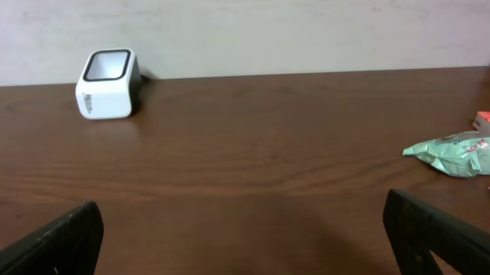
Along the gripper's pointing direction, would the green packet seen at <467, 154> lie beyond a 80 millimeters advance? Answer yes or no.
yes
Would the gripper have to move left or right to meet the green packet seen at <467, 154>? Reply in plain English.
Right, that's it.
